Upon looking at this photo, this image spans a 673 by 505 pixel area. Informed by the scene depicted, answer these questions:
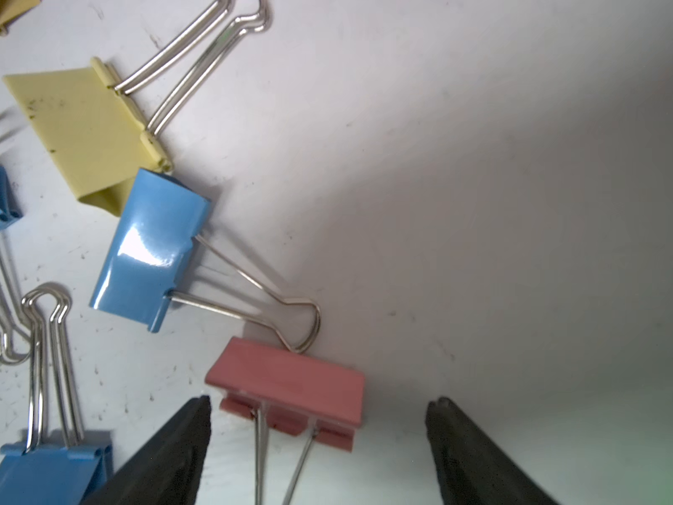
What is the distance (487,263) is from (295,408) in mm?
78

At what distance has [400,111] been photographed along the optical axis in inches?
3.99

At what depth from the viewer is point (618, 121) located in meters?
0.10

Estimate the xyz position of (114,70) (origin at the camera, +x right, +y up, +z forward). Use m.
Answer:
(-0.093, 0.071, 0.110)

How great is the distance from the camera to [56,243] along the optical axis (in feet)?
0.39

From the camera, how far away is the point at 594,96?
0.10m

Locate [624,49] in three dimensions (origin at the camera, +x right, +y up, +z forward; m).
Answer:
(0.090, 0.059, 0.095)

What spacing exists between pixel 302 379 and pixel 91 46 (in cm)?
15.4

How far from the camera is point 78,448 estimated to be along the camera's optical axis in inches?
4.51

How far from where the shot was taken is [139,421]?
0.382ft

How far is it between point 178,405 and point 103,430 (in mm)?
39

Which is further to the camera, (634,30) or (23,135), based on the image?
(23,135)

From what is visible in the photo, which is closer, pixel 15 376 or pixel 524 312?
pixel 524 312

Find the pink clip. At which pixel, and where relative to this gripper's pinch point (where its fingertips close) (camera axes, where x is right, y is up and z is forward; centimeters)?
(287, 384), offset (-1.0, 0.9, -0.3)

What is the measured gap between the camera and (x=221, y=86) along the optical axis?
107mm

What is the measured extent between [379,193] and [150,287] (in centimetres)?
9.0

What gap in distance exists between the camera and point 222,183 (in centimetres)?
10.9
